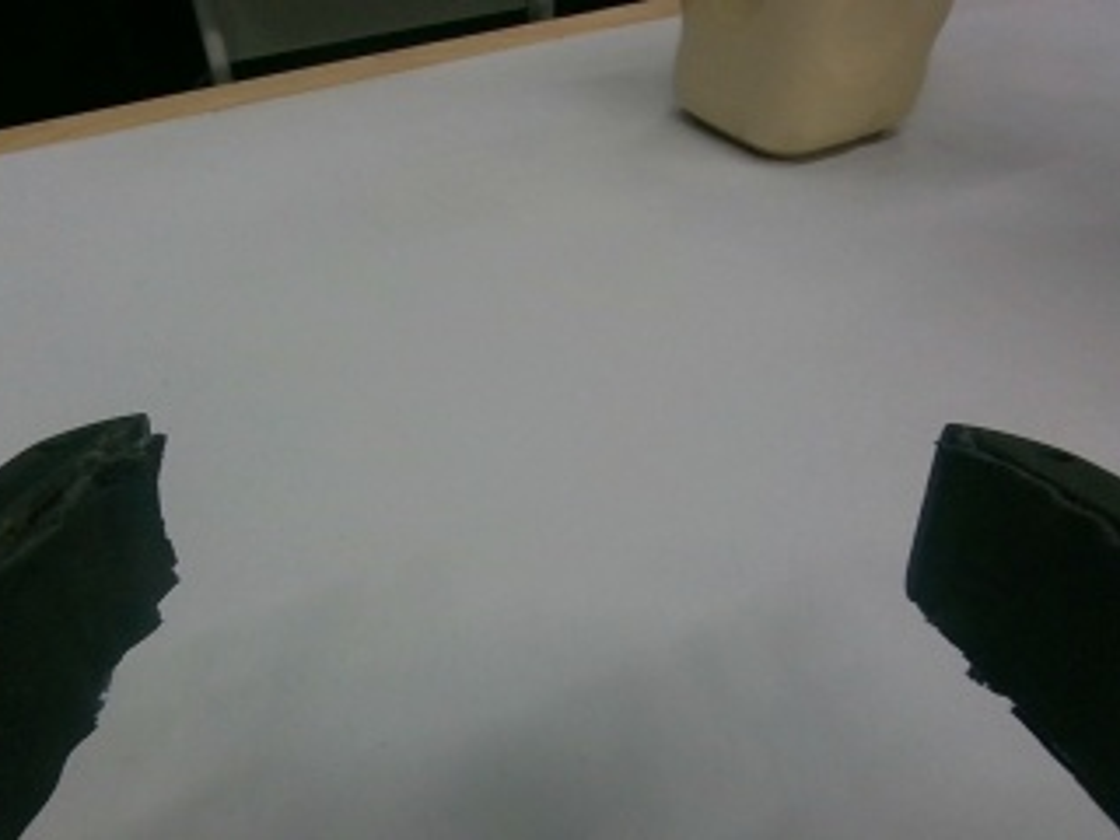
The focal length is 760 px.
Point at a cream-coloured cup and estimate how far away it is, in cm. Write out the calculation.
Position in the image: (796, 68)
Endpoints: (677, 78), (922, 78)
Span in pixels = 922 − 677 = 245 px
Real span ≈ 9.6 cm
Depth = focal length × real span / span in pixels = 760 × 9.6 / 245 = 29.8 cm
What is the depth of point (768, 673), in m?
0.15
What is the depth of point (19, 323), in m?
0.25
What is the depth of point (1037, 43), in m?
0.40
